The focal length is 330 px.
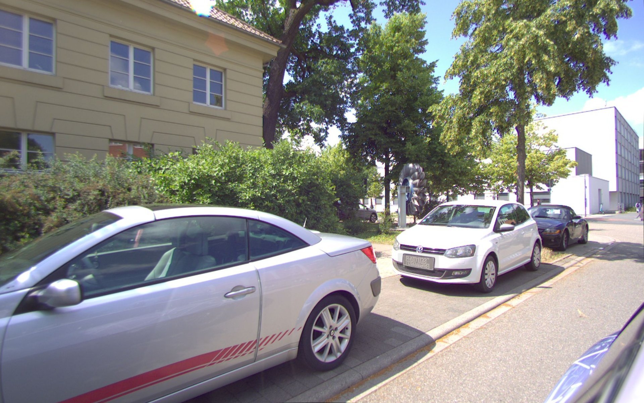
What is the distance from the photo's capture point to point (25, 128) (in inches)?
354

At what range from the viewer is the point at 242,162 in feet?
25.9

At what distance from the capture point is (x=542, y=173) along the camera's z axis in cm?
2458

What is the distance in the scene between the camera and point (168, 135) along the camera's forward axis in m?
11.5

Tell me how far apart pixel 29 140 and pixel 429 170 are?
1732cm

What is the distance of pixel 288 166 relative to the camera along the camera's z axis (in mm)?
8210

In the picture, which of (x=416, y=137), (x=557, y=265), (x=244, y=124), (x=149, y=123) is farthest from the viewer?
(x=416, y=137)

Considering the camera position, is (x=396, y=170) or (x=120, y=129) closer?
(x=120, y=129)

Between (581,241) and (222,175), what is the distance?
12.2 metres

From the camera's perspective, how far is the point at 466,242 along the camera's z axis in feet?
16.9

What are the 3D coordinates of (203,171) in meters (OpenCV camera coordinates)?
(-2.48, -0.54, 7.25)

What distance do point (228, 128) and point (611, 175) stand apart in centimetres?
6262

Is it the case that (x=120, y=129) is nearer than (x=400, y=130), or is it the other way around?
(x=120, y=129)

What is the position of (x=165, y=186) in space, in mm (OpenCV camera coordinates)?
(-3367, -228, 7384)

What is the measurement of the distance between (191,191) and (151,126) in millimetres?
5131

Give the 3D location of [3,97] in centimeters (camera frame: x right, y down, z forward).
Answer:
(-823, -253, 872)

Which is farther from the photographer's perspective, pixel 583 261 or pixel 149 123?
pixel 149 123

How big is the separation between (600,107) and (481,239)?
65144 millimetres

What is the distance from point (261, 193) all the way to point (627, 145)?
75893mm

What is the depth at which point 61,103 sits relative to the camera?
31.1 feet

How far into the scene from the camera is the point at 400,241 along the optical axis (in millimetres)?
5753

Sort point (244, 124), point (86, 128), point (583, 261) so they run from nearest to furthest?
point (583, 261) → point (86, 128) → point (244, 124)

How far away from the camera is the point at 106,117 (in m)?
10.2
